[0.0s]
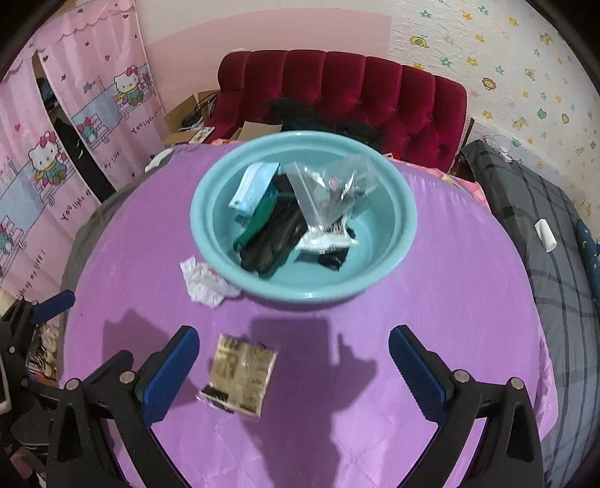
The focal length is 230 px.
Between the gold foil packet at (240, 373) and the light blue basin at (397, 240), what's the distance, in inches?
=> Around 8.9 inches.
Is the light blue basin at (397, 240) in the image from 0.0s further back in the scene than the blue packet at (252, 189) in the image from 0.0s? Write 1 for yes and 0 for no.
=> 0
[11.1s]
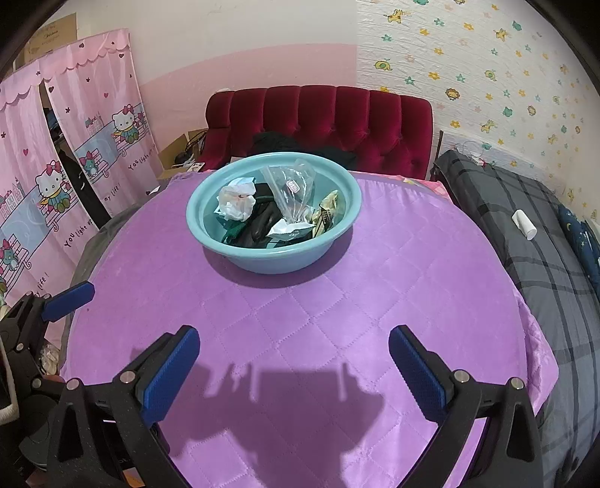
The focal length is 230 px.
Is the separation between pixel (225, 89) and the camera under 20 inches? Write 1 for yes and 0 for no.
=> 0
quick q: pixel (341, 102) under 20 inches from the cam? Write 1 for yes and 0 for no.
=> 0
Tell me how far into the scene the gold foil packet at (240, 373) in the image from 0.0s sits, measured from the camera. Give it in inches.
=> About 9.1 inches from the camera.
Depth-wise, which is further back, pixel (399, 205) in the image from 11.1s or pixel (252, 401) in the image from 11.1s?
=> pixel (399, 205) in the image from 11.1s
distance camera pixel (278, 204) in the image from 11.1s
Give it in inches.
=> Its depth is about 13.3 inches.
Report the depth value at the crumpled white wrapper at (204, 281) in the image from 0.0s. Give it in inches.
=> The camera is 10.4 inches from the crumpled white wrapper at (204, 281) in the image from 0.0s.
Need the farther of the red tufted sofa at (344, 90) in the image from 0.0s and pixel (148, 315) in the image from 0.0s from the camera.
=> That would be the red tufted sofa at (344, 90) in the image from 0.0s.
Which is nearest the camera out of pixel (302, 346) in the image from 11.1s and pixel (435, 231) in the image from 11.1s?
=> That's pixel (302, 346) in the image from 11.1s.
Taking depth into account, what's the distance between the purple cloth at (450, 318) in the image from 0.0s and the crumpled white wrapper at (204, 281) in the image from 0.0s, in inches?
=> That's roughly 12.9 inches.
